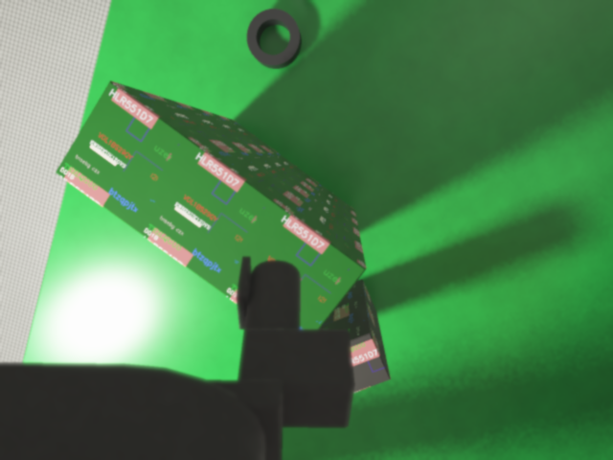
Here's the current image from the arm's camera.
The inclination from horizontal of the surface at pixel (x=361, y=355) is 0°.
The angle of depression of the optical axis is 79°.
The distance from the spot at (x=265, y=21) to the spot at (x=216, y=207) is 27 centimetres.
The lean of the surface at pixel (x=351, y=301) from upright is 0°.
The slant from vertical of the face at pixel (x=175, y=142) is 90°.
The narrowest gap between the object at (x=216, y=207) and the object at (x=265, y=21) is 6 centimetres.
